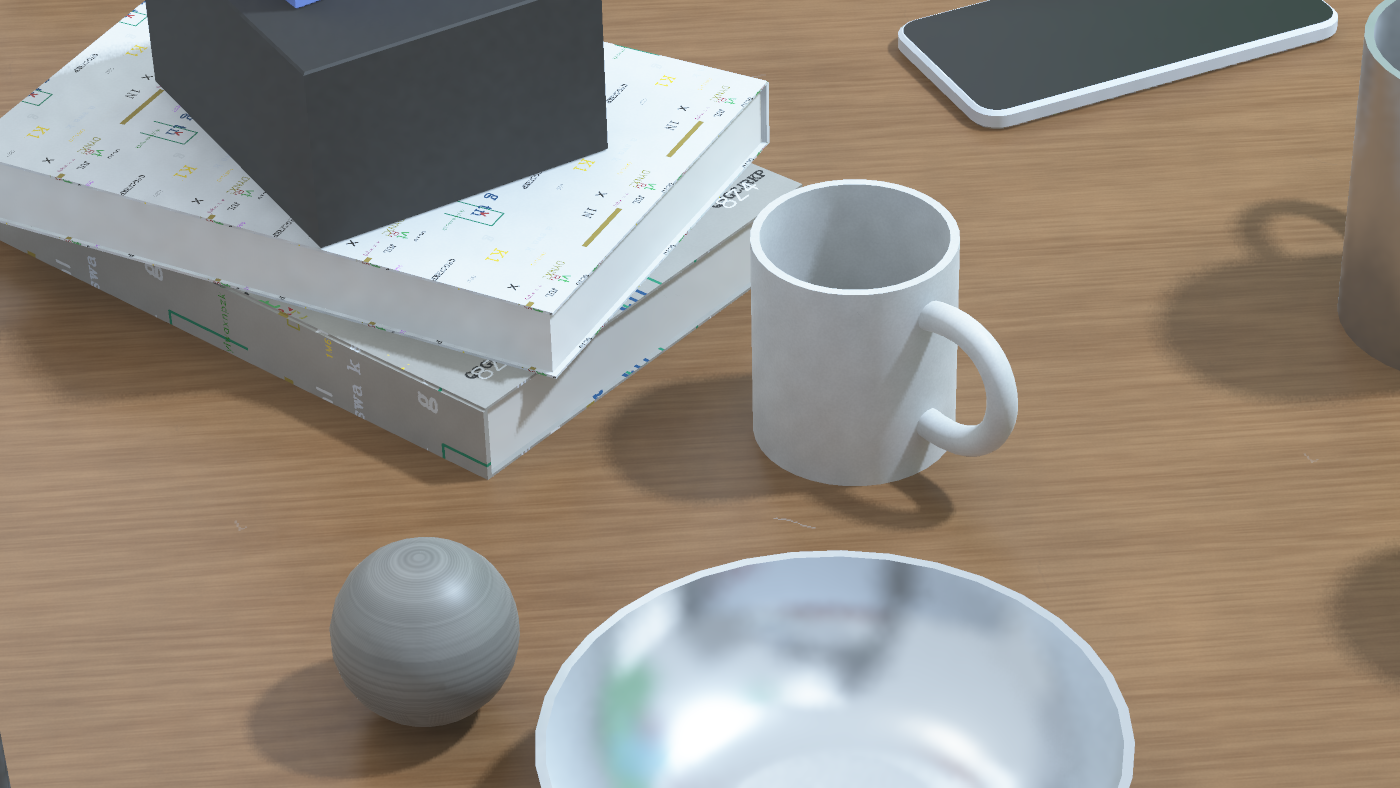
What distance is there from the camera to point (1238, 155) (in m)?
1.338

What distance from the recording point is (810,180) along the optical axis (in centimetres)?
133.1

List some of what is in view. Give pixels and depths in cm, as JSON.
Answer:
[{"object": "ball", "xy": [424, 631], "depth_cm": 105.4}, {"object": "mug", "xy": [868, 348], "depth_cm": 114.9}]

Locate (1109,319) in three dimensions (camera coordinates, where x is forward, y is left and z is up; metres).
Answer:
(1.255, -0.141, 0.026)

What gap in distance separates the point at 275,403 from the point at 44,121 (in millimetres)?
138

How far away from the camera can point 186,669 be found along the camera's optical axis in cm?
111.4

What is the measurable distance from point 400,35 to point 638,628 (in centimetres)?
23.0

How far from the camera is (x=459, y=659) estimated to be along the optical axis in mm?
1057

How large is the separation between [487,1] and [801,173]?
0.181 meters

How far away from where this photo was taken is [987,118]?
1.353 metres

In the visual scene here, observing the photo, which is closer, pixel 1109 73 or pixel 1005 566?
pixel 1005 566

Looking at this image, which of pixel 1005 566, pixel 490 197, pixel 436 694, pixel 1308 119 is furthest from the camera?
pixel 1308 119

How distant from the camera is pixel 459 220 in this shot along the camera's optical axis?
1.214 metres

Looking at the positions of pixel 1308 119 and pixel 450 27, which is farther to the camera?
pixel 1308 119

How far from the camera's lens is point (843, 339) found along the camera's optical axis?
1147 millimetres

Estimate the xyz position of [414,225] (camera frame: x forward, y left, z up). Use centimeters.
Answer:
(121.2, 9.5, 5.6)

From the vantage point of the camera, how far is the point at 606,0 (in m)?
1.440

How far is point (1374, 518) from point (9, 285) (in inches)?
18.98
